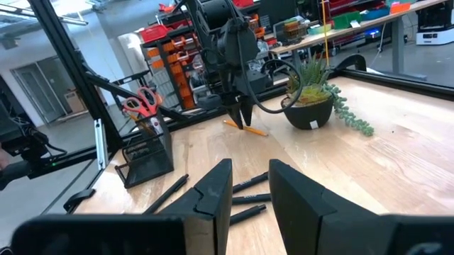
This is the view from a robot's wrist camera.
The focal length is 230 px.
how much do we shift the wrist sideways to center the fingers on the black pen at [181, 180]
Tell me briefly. Around 3.7 in left.
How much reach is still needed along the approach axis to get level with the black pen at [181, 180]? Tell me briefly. Approximately 10.2 in.
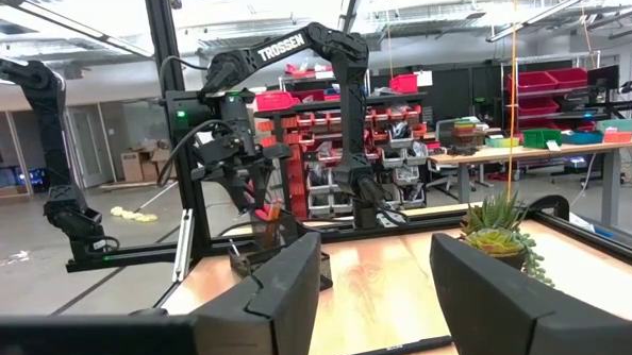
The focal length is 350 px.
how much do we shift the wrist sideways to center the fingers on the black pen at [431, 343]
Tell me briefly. Around 3.5 in right.
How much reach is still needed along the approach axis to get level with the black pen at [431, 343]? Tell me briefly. Approximately 7.9 in.
